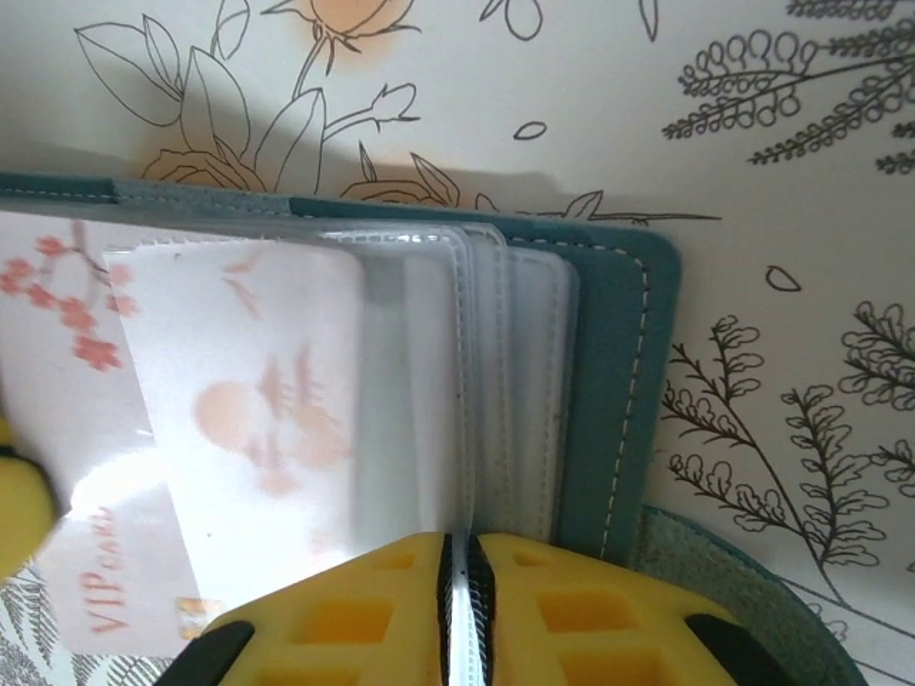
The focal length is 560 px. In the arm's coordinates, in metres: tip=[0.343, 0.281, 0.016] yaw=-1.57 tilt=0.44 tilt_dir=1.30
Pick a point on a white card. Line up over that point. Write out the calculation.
White card: at (243, 415)
Going straight down, the gripper lands at: (468, 555)
Offset right in the image ≈ -0.034 m
Offset up in the image ≈ 0.025 m
Image right, in the arm's axes = (cos(yaw), sin(yaw)) = (cos(-1.57), sin(-1.57)) = (0.001, -1.000)
Image up, in the arm's axes = (-sin(yaw), cos(yaw)) = (1.000, 0.001)
Move = offset right × image right + offset up × image up = -0.034 × (0.001, -1.000) + 0.025 × (1.000, 0.001) = (0.025, 0.034) m
New position = tip + move = (0.343, 0.281) + (0.025, 0.034) = (0.368, 0.315) m
Length of the move = √(0.025² + 0.034²) = 0.042 m
Already lined up (within 0.02 m)? 0.042 ≥ 0.02, so no
